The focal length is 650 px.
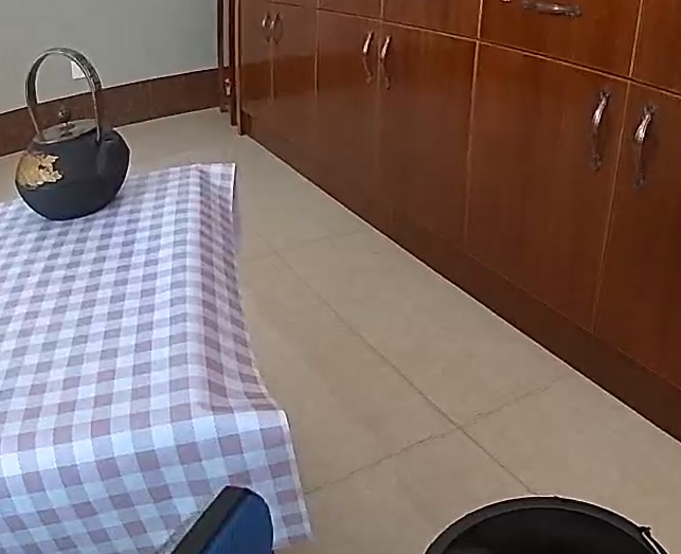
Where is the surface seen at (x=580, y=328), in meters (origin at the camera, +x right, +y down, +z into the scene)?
(0.423, 0.092, 1.090)

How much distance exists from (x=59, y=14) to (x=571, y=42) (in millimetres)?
2395

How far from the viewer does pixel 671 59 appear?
0.778 metres

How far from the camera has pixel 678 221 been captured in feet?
2.745

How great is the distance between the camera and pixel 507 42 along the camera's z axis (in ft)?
3.551

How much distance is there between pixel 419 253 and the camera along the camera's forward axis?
5.063 ft

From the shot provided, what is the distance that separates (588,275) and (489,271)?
28.4cm

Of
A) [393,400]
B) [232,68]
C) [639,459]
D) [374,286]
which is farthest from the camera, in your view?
[232,68]

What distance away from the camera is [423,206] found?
57.99 inches

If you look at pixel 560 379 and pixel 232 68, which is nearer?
pixel 560 379

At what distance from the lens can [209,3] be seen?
2.787m

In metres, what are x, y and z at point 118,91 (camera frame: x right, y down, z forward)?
(-1.060, -0.822, 2.785)

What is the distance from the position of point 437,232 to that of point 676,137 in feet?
2.258

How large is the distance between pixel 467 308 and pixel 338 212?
0.610m

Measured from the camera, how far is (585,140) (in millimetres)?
971

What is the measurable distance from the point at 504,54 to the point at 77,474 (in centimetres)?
99.0

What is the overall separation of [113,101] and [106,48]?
0.243 meters

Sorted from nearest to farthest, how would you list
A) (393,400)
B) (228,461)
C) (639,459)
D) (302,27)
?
1. (228,461)
2. (639,459)
3. (393,400)
4. (302,27)

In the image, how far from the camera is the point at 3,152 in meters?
2.640

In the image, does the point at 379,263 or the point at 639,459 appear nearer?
the point at 639,459

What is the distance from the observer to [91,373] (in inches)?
18.13

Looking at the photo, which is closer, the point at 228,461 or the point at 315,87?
the point at 228,461

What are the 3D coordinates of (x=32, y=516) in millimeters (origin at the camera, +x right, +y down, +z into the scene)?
(-226, 155, 396)
